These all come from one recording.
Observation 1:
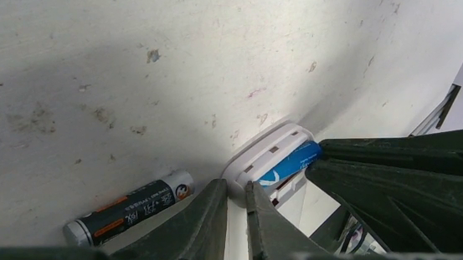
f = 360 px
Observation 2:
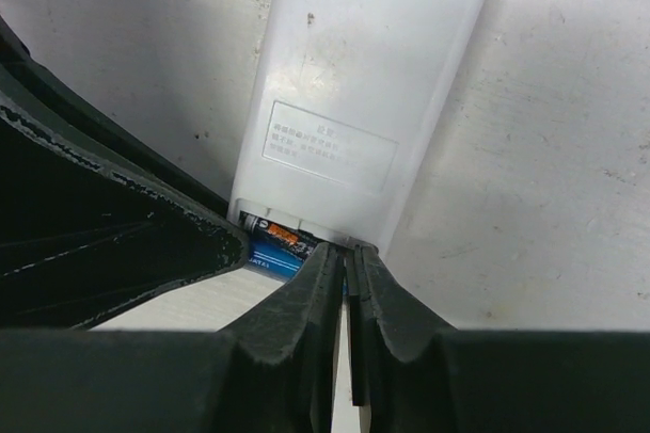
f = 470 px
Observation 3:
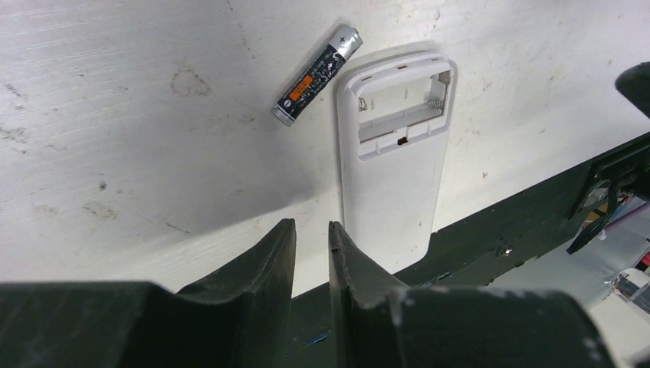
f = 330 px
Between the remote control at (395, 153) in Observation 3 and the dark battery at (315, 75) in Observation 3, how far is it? 5.2cm.
